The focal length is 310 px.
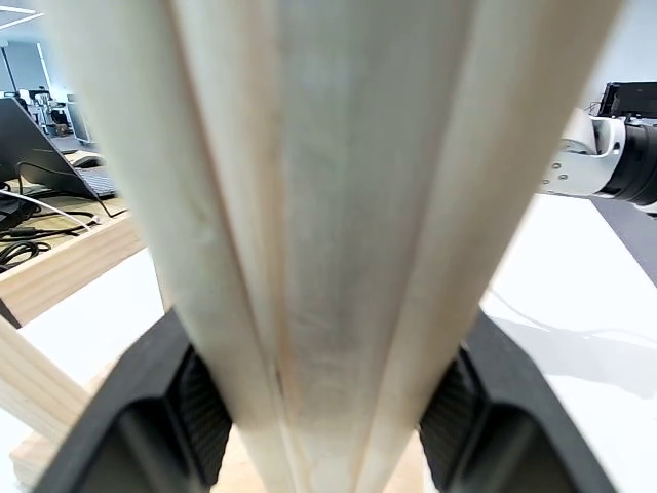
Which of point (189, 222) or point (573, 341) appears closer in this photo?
point (189, 222)

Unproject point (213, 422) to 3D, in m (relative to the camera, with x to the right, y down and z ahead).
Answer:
(-0.023, 0.035, 0.064)

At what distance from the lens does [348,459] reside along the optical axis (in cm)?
7.5

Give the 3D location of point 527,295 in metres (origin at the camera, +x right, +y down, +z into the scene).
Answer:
(0.249, 0.051, 0.386)

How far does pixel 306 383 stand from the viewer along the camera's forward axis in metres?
0.062

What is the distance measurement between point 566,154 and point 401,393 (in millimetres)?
276

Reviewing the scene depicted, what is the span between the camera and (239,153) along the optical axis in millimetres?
41

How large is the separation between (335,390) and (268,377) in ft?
0.045

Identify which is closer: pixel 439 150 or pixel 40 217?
pixel 439 150

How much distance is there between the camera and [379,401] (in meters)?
0.064

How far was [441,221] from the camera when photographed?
0.044m

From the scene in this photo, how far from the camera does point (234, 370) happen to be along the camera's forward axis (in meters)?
0.061

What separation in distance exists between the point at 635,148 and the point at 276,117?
0.322 meters

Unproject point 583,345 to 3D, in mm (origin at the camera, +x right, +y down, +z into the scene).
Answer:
(254, 90, 308)

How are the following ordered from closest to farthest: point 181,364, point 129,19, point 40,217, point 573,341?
point 129,19 → point 181,364 → point 573,341 → point 40,217

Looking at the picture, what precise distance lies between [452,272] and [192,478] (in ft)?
0.212

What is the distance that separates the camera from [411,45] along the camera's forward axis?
0.114 feet

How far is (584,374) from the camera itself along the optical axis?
27.5 cm

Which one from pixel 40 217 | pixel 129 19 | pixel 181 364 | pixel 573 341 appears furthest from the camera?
pixel 40 217

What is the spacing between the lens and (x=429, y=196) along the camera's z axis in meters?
0.042

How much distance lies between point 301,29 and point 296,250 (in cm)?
2.7

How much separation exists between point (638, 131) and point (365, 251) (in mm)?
324
